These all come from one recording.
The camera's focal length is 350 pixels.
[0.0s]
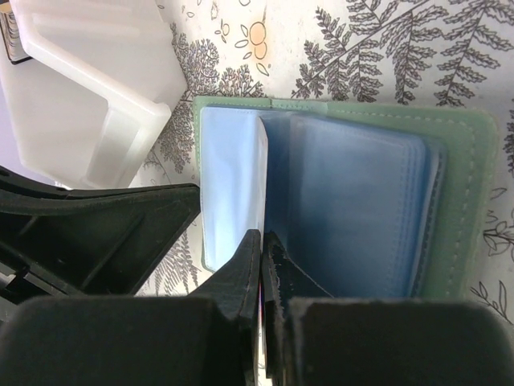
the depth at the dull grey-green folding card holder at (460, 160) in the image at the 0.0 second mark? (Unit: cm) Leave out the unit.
9.5
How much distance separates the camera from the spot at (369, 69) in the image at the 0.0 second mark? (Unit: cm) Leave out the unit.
11.5
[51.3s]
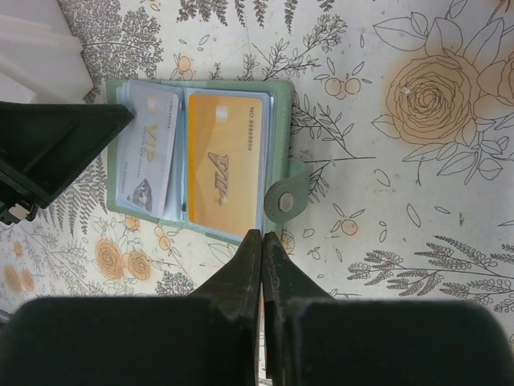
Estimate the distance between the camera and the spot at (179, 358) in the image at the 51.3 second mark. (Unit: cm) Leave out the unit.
3.0
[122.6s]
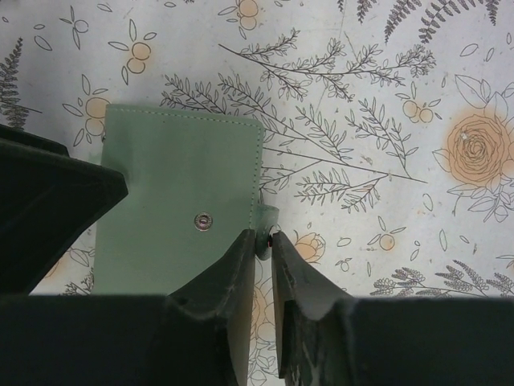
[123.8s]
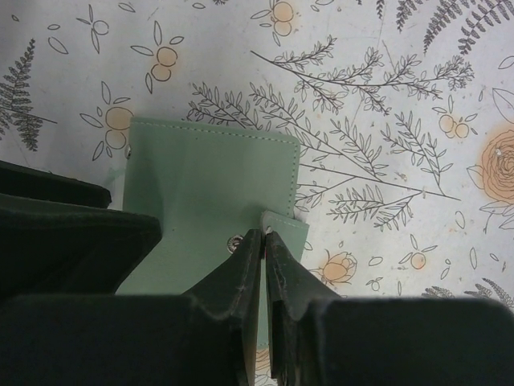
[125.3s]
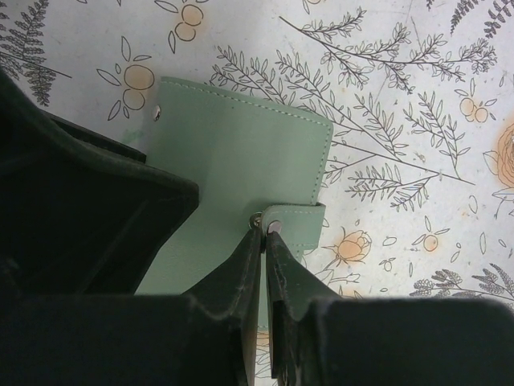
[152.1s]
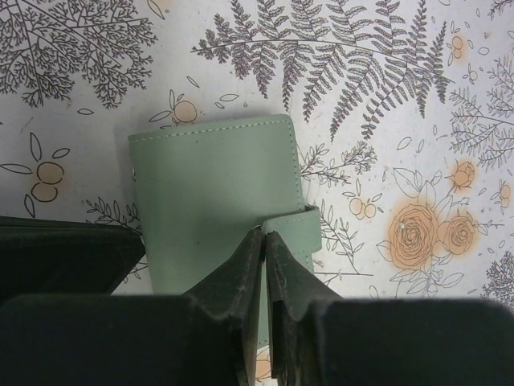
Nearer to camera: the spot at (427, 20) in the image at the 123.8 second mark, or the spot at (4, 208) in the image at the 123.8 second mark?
spot at (4, 208) in the image at the 123.8 second mark
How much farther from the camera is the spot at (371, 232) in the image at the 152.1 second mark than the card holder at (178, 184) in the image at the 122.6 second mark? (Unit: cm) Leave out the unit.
3.1
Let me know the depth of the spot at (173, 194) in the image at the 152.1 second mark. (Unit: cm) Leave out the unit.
14.4
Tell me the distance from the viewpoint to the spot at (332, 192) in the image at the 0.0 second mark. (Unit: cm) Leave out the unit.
13.0
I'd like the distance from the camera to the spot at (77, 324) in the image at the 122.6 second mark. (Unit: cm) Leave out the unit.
3.2
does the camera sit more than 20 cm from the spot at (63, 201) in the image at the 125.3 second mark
Nope
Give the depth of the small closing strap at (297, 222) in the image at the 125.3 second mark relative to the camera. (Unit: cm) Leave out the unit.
16.2
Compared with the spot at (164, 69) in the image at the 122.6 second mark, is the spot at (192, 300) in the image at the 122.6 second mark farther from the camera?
Nope
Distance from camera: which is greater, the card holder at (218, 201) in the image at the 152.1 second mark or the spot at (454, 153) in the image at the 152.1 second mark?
spot at (454, 153) in the image at the 152.1 second mark
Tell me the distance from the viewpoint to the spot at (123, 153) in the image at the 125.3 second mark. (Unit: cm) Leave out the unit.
14.2
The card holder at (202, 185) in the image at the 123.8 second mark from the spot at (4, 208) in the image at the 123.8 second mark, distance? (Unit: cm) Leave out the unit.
8.8
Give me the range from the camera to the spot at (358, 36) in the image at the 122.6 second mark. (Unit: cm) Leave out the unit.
19.1
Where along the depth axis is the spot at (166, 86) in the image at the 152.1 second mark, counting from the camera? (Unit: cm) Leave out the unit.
15.4
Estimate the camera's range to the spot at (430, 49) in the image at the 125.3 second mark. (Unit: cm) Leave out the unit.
17.9
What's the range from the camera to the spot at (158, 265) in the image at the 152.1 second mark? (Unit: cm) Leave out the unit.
14.9
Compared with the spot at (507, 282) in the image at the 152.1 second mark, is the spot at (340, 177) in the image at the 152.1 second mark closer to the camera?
Yep
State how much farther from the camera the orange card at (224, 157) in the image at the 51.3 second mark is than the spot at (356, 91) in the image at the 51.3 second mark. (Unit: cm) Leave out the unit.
3.8
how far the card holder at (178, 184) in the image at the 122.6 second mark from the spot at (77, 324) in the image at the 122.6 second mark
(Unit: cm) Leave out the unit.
13.9
